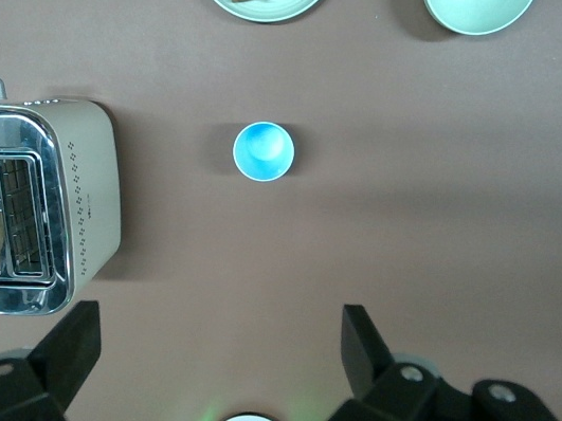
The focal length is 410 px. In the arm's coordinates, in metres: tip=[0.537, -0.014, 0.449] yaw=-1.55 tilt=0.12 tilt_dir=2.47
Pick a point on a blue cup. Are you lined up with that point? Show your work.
Blue cup: pixel (264, 146)
Going straight down, the gripper lands at: (263, 160)
Gap right in the picture ≈ 0.001 m
Gap up in the picture ≈ 0.020 m
Picture right, in the arm's axes = (cos(yaw), sin(yaw)) = (cos(-1.55), sin(-1.55)) = (0.021, -1.000)
Picture up, in the arm's axes = (-sin(yaw), cos(yaw)) = (1.000, 0.021)
Move = gap right * picture right + gap up * picture up = 0.001 * (0.021, -1.000) + 0.020 * (1.000, 0.021) = (0.020, -0.001) m
Target = tip + move = (0.537, -0.014) + (0.020, -0.001) = (0.557, -0.015) m
Length of the move = sqrt(0.020^2 + (-0.001)^2) = 0.02002 m
Lined up (within 0.02 m)? 0.02002 >= 0.02, so no
